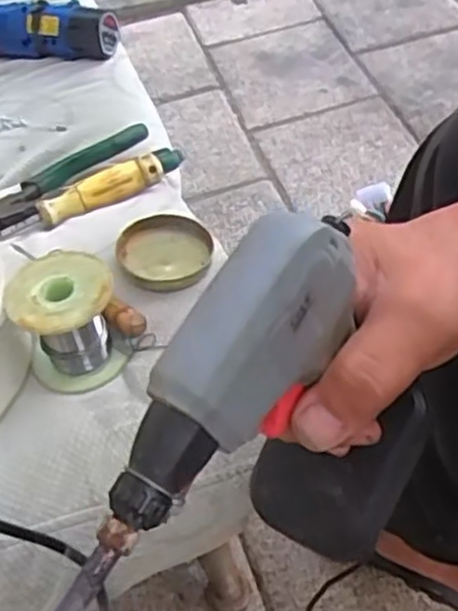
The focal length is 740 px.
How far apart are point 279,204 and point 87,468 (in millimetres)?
780

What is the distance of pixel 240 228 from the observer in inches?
44.03

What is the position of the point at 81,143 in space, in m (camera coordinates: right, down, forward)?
(-0.136, -0.148, 0.673)

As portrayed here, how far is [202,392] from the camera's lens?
0.226 metres

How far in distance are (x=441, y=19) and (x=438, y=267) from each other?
1250mm

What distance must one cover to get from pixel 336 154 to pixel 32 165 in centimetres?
64.2

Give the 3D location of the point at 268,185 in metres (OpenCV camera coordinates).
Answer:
(0.062, -0.189, 1.179)

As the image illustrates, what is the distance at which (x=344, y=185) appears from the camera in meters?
1.158

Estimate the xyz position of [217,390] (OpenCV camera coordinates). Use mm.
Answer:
(-4, 26, 229)

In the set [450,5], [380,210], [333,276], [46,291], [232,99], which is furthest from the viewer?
[450,5]

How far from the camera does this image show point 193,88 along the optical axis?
4.300ft

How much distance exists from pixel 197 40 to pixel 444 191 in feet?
3.303

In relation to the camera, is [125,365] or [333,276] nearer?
[333,276]

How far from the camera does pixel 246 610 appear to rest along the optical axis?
2.612ft

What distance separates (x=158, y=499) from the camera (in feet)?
0.752

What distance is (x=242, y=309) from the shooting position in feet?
0.777

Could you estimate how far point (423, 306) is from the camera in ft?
0.944

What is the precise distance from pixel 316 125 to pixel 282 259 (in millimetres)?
1059

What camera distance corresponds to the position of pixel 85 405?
0.454 meters

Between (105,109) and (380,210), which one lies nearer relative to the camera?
(105,109)

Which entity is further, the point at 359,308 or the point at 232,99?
the point at 232,99

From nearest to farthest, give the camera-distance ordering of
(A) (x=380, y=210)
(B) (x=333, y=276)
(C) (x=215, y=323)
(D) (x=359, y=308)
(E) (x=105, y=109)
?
(C) (x=215, y=323)
(B) (x=333, y=276)
(D) (x=359, y=308)
(E) (x=105, y=109)
(A) (x=380, y=210)

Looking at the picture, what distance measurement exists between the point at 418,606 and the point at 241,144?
2.476ft
